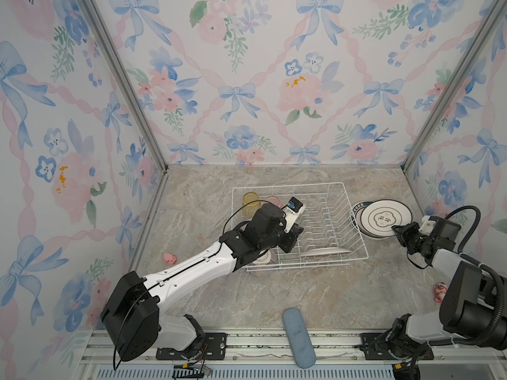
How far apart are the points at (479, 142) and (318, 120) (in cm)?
55.9
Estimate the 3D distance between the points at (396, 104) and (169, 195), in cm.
102.7
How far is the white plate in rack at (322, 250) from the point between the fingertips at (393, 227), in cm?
31.0
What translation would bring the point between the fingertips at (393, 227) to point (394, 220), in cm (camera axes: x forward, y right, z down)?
1.4, 1.0, -2.3
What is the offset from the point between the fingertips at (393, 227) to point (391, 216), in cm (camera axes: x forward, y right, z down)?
3.1, 0.5, -3.6
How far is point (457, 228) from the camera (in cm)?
70.3
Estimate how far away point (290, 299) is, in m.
0.846
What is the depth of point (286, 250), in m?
0.702
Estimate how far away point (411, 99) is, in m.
0.998
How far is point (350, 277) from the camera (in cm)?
89.6
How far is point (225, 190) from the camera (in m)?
1.134
